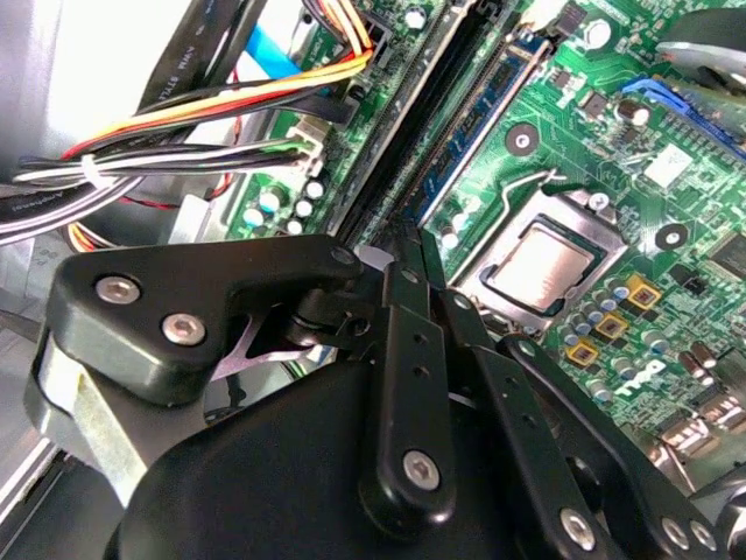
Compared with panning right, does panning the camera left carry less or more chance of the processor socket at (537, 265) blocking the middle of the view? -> less
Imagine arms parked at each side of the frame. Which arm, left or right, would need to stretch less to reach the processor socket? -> right
